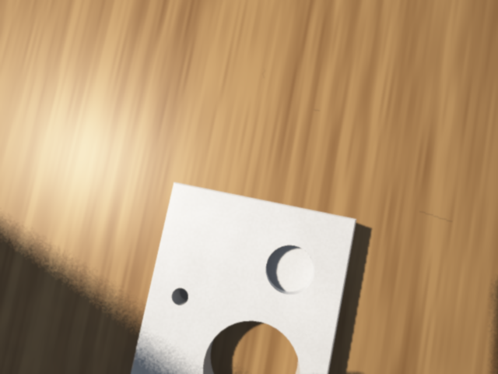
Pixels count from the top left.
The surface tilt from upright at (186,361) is 90°.
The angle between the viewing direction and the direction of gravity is 8°.
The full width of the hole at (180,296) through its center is 0.2 inches.
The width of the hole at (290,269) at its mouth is 0.6 inches.
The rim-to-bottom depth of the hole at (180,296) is 0.4 inches.
